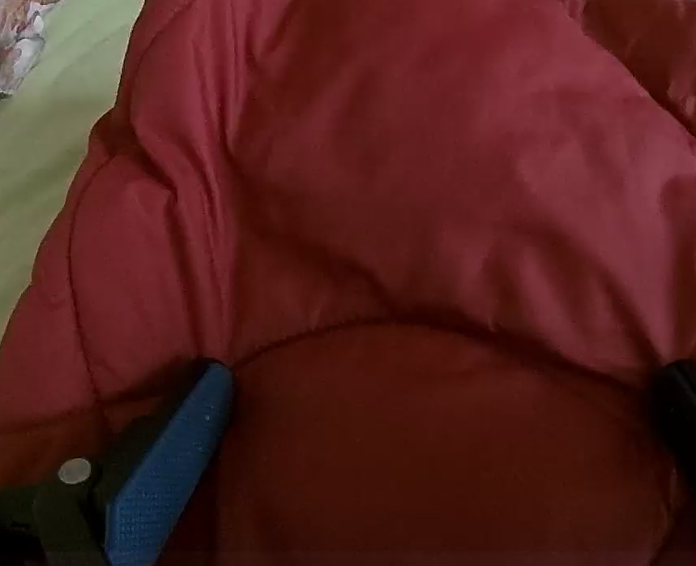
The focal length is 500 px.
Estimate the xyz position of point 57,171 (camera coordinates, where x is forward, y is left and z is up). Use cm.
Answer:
(24.8, 17.0, 5.6)

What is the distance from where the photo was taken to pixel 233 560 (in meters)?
0.091

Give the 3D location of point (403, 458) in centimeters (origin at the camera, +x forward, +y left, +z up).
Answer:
(8.7, -0.9, -3.2)

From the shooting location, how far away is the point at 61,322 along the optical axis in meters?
0.103

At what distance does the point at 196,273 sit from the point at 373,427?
0.166 feet

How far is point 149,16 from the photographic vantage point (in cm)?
11.7

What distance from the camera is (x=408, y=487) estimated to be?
0.280 feet

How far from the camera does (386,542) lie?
0.270 ft

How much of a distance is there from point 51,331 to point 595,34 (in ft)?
0.562

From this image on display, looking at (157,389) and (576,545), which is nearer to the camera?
(576,545)

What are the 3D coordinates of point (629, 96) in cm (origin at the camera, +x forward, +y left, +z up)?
(10.3, -6.9, 4.5)

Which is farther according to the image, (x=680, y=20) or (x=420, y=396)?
(x=680, y=20)

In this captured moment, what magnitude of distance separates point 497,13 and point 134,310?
116 millimetres

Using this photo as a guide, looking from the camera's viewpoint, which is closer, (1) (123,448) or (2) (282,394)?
(1) (123,448)

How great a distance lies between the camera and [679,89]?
0.110m

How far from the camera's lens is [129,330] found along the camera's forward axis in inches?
4.15

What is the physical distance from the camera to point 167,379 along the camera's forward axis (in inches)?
4.29

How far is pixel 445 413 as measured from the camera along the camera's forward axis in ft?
0.293

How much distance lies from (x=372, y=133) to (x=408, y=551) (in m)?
0.083

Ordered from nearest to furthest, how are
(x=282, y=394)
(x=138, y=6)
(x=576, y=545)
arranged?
1. (x=576, y=545)
2. (x=282, y=394)
3. (x=138, y=6)

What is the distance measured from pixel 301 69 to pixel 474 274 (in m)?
0.065

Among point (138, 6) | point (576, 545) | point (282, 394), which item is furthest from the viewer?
point (138, 6)

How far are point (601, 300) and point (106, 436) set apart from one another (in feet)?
0.368
